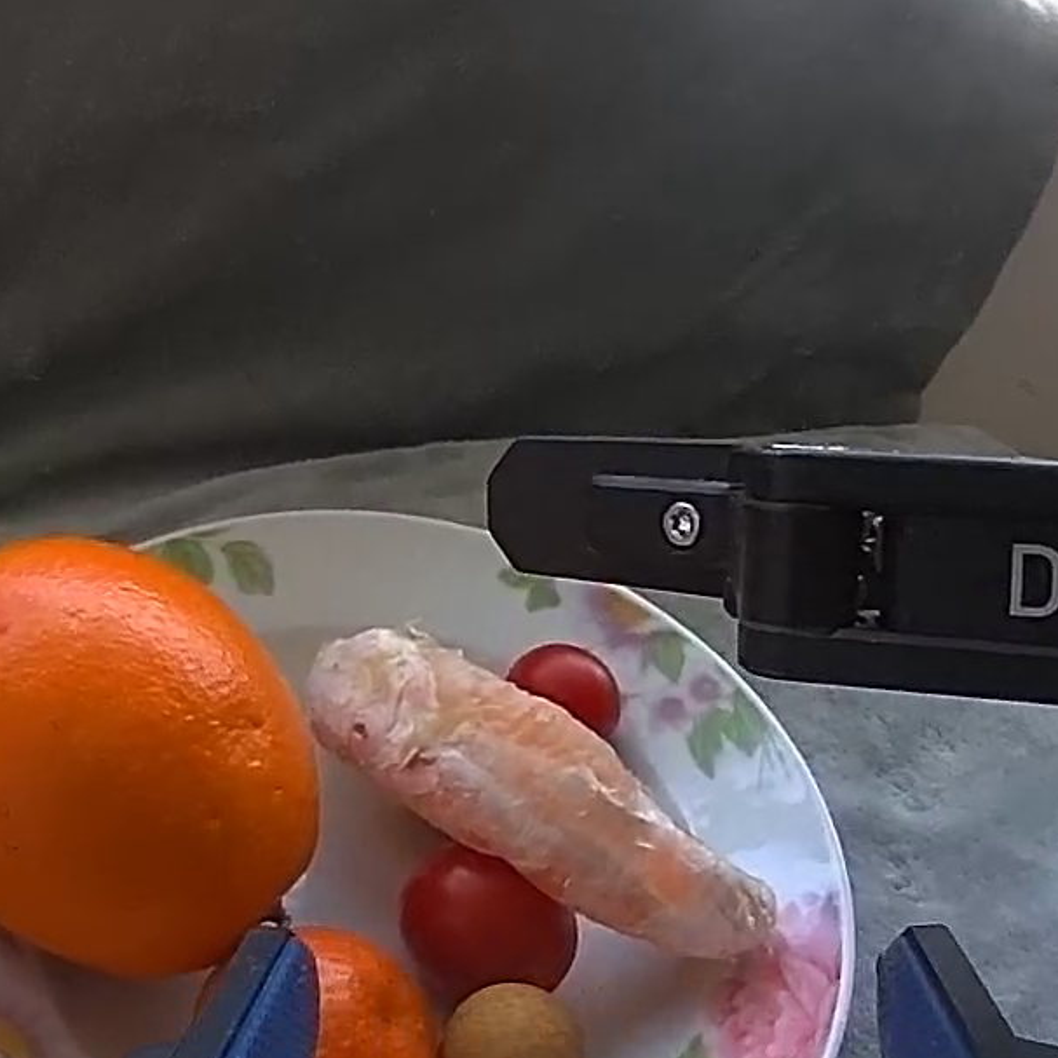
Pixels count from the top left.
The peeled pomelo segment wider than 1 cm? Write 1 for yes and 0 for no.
1
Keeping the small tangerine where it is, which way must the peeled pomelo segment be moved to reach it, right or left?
left
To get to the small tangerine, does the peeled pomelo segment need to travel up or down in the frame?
down
